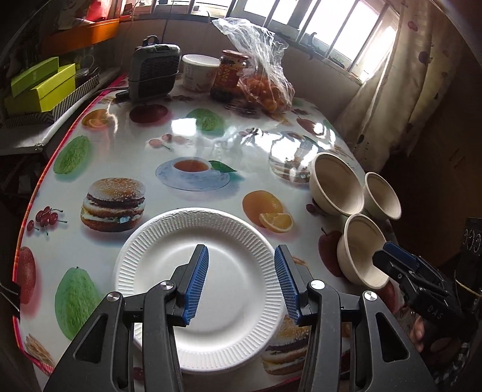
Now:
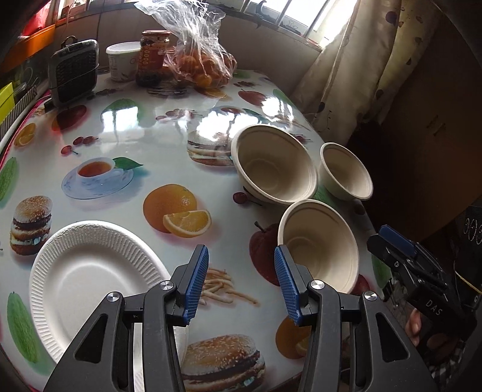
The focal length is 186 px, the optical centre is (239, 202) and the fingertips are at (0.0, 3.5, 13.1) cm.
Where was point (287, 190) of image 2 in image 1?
[343, 206]
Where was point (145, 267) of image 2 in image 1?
[260, 252]
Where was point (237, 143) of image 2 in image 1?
[315, 165]
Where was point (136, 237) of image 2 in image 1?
[250, 225]
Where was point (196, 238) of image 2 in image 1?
[284, 234]
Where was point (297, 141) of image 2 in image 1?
[349, 168]
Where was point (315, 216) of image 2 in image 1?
[363, 228]
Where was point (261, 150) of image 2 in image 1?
[324, 173]
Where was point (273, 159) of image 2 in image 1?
[331, 181]
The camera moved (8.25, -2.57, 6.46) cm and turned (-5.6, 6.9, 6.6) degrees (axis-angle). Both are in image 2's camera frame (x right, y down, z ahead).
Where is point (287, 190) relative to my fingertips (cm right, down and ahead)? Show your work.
Same point in image 1: (343, 206)
Lens distortion: too large to triangulate
Estimated depth ≈ 26.8 cm
Right of the camera = (x - centre x) × depth / focal length = (287 - 239) × 26.8 / 186 = 6.9 cm
Down from the camera = (y - centre y) × depth / focal length = (190 - 202) × 26.8 / 186 = -1.7 cm
Offset = (right, down, depth) - fingertips = (6.9, -1.7, 26.8) - (0.0, 3.5, 13.1) = (6.9, -5.2, 13.7) cm
Is that point where the fingertips would close? no
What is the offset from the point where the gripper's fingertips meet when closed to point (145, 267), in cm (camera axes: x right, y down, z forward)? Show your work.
Same point in image 1: (260, 252)
Lens distortion: too large to triangulate
Estimated depth ≈ 13.9 cm
Right of the camera ≈ -8.2 cm
Down from the camera ≈ 5.6 cm
Offset = (right, down, depth) - fingertips = (-8.2, 5.6, 13.9) - (0.0, 3.5, 13.1) = (-8.2, 2.1, 0.8) cm
Is that point where the fingertips would close? no
